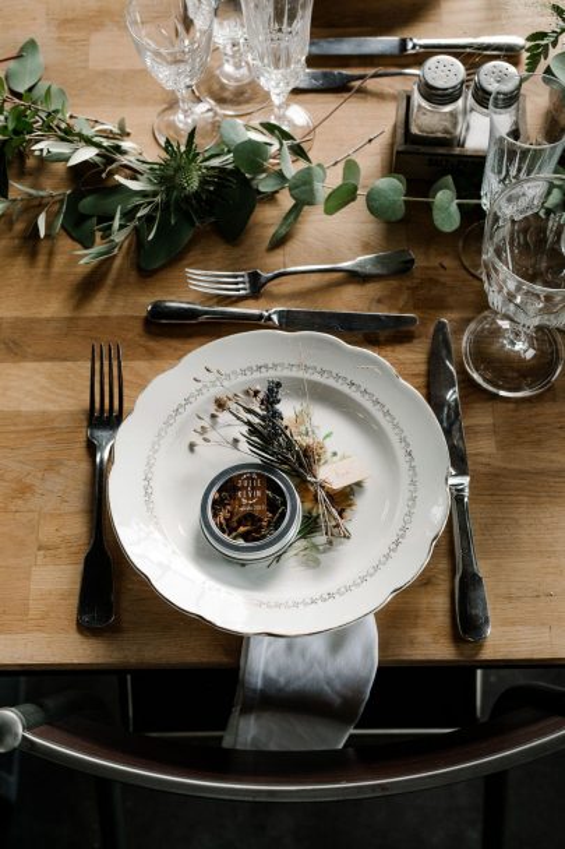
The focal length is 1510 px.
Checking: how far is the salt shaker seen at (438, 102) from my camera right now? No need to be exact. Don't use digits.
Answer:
one thousand two hundred thirty-two millimetres
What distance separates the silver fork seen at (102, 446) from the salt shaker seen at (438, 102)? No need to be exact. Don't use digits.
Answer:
three hundred ninety millimetres
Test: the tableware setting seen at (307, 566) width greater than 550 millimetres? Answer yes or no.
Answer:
no
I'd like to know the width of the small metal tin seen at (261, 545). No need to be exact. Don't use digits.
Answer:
seventy-one millimetres
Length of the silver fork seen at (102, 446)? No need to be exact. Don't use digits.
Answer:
two hundred twelve millimetres
